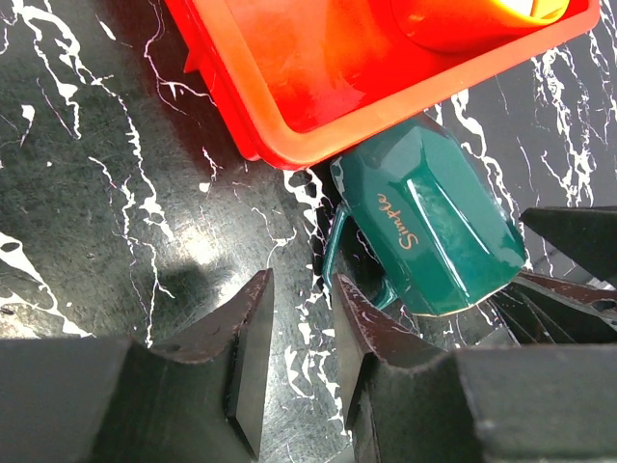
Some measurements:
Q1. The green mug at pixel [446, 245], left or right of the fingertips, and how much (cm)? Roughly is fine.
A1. 7 centimetres to the right

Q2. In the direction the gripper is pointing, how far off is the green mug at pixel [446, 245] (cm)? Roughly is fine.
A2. 4 centimetres

